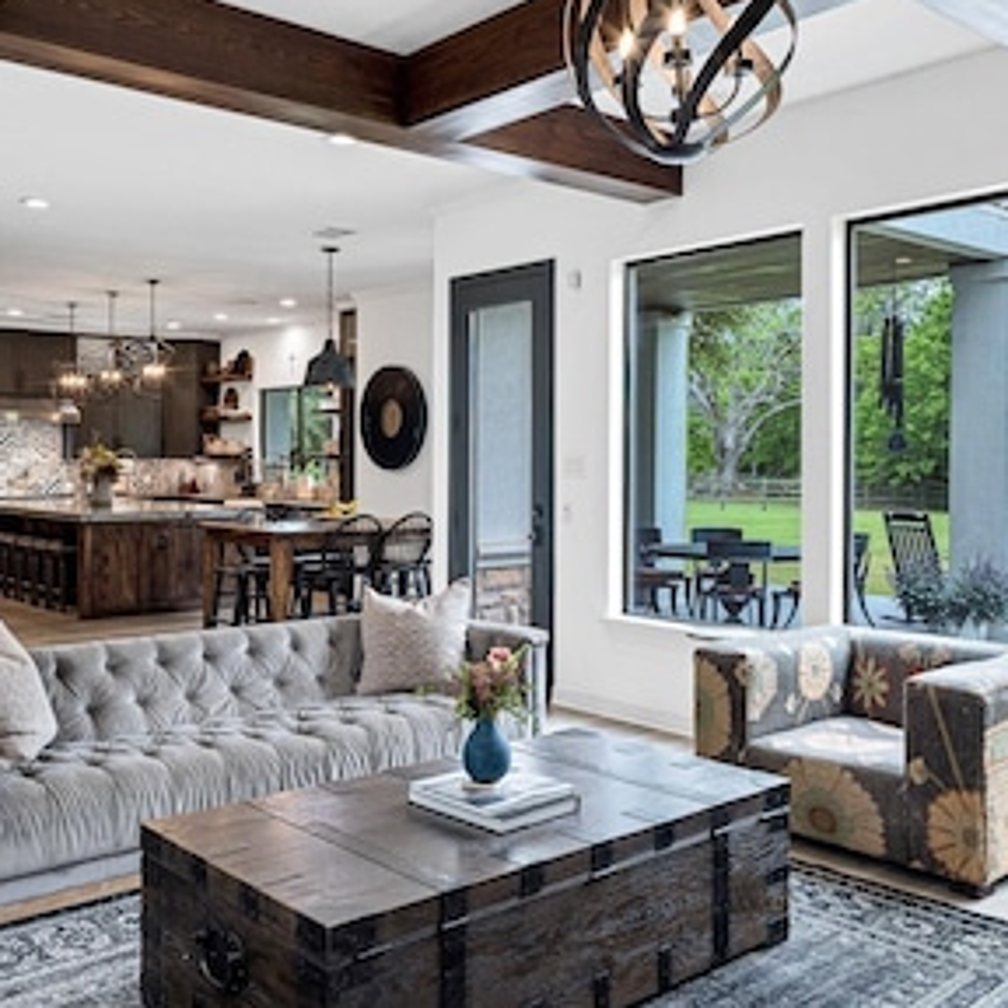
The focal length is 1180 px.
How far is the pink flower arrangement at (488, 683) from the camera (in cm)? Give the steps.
Edges: (494, 646), (494, 719)
Physical size ≈ 18.4 cm
Size in pixels = 719 - 646 = 73 px
Depth = focal length · physical size / size in pixels = 1180 · 18.4 / 73 = 297.4 cm
